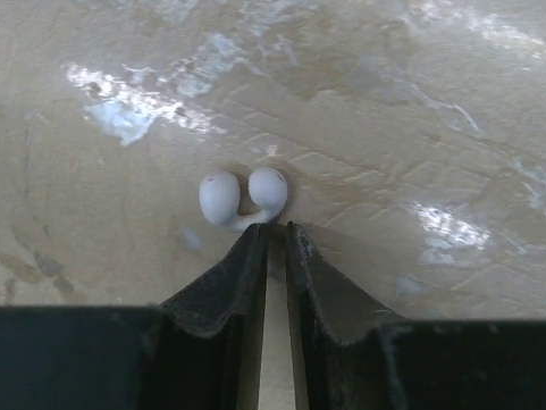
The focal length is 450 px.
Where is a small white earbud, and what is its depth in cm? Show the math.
Location: (219, 194)
Opposite edges: (199, 205), (286, 196)
Apparent span = √((286 − 199)² + (205 − 196)²) = 87 px
Physical span ≈ 2.9 cm
Distance = focal length × physical span / apparent span = 450 × 2.9 / 87 = 15.0 cm
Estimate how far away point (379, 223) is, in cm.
14.6
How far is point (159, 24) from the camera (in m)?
0.139
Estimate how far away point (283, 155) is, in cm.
14.5
